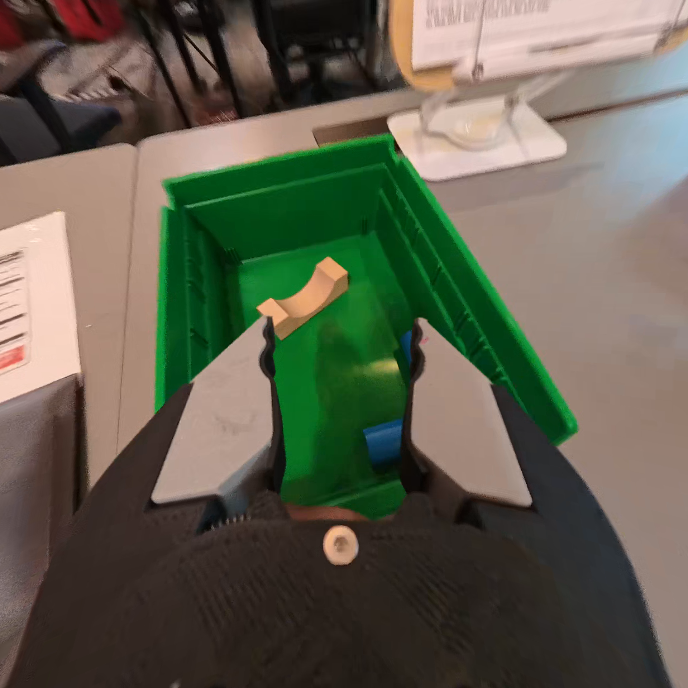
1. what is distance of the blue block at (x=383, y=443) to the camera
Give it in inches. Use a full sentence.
The estimated depth of the blue block at (x=383, y=443) from the camera is 8.5 in.
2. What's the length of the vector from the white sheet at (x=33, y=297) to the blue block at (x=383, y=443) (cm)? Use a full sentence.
The blue block at (x=383, y=443) lies at a distance from the white sheet at (x=33, y=297) of about 41.4 cm.
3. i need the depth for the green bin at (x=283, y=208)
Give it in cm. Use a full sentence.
From the viewpoint of this photo, the green bin at (x=283, y=208) is 29.6 cm away.
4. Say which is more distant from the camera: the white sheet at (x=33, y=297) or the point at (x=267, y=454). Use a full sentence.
Out of the white sheet at (x=33, y=297) and the point at (x=267, y=454), the one further from the camera is the white sheet at (x=33, y=297).
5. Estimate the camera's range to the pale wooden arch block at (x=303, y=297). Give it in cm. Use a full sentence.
Looking through the camera, the pale wooden arch block at (x=303, y=297) is about 29.7 cm away.
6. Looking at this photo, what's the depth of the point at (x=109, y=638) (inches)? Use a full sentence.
The distance between the lens and the point at (x=109, y=638) is 1.6 in.
